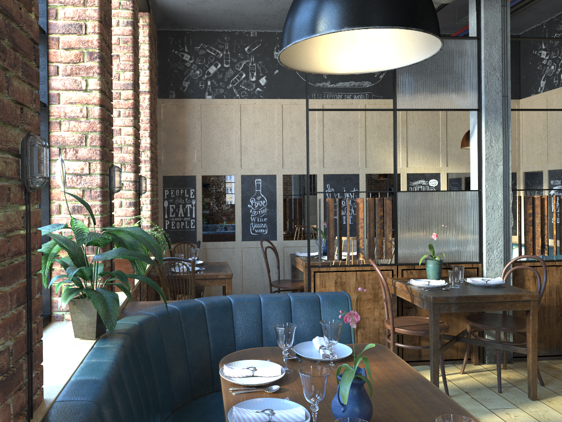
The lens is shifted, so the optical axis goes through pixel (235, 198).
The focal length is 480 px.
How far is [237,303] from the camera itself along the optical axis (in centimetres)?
273

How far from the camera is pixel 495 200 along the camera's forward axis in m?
3.95

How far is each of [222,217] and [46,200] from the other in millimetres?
3400

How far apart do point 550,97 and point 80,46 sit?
5229 millimetres

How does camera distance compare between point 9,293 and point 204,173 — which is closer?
point 9,293

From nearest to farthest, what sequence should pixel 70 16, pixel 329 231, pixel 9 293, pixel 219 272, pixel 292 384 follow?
1. pixel 9 293
2. pixel 292 384
3. pixel 70 16
4. pixel 329 231
5. pixel 219 272

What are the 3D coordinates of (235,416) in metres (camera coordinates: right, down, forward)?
(0.00, 0.70, 1.55)

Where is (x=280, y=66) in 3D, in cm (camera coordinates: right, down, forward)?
(53, -154, 565)

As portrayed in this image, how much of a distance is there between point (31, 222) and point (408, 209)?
3309 millimetres

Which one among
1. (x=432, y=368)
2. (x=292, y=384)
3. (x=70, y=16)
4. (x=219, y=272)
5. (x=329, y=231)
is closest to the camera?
(x=292, y=384)

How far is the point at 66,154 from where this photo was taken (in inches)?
90.2

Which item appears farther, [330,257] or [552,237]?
[552,237]

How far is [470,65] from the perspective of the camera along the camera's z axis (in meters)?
4.00

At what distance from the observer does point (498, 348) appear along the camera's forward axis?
3.39 m

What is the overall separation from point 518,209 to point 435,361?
64.6 inches

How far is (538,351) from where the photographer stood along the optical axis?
4027 mm

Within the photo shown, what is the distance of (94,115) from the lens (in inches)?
90.6

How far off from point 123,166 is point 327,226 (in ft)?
5.46

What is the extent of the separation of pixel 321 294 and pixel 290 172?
2944 millimetres

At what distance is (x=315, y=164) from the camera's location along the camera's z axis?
18.6 ft

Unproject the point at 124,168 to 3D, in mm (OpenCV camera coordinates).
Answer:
(-801, -214, 3510)

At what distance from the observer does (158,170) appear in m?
5.52

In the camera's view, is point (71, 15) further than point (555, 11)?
No
